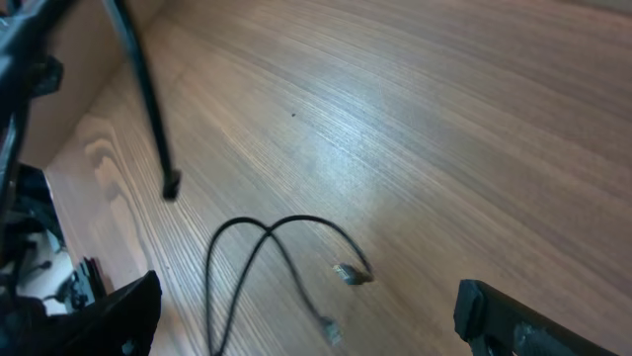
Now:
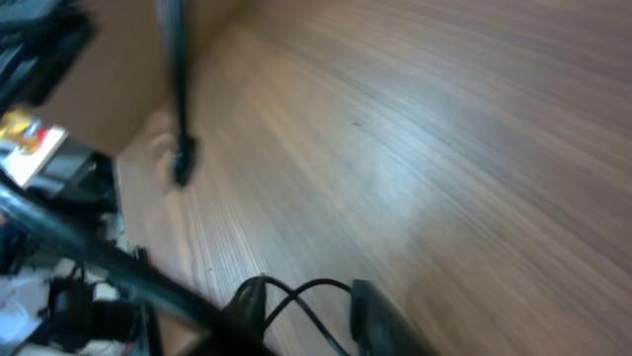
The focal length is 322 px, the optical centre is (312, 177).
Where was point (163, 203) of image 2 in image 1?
[108, 209]
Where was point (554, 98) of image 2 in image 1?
[454, 81]
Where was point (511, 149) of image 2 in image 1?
[424, 126]
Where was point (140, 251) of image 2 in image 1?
[88, 263]
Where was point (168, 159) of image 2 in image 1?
[109, 166]
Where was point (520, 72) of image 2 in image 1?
[427, 60]
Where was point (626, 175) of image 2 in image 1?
[506, 140]
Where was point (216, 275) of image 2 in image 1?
[174, 272]
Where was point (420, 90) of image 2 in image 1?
[347, 80]
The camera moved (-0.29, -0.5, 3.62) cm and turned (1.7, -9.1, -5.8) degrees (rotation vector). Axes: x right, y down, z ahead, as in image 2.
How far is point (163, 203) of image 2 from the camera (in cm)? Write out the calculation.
In image 1: (108, 209)
Lens distortion: small
Without the rotation = (108, 209) rotated by (-1.7, 9.1, 5.8) degrees = (171, 199)
Shift in x = 171 - 163 = 8 px, too small to triangulate
Depth ~ 65.8 cm
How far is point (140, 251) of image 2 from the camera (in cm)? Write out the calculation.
In image 1: (88, 263)
Lens distortion: small
Without the rotation = (88, 263) rotated by (-1.7, 9.1, 5.8) degrees = (149, 246)
Shift in x = 149 - 140 = 9 px, too small to triangulate
Depth ~ 62.3 cm
